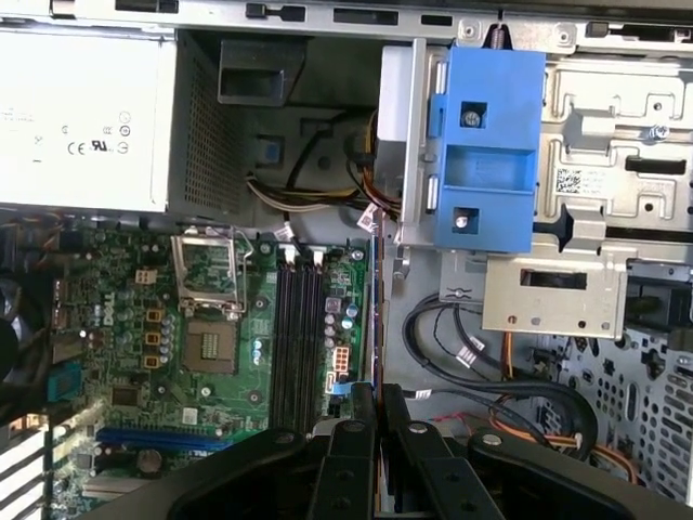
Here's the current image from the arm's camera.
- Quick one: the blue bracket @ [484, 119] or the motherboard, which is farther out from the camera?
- The motherboard.
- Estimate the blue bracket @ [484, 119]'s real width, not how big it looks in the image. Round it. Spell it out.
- Four centimetres.
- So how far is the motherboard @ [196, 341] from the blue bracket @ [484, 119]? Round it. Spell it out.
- Twenty-seven centimetres.
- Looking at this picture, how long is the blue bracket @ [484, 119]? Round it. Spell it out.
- Eight centimetres.
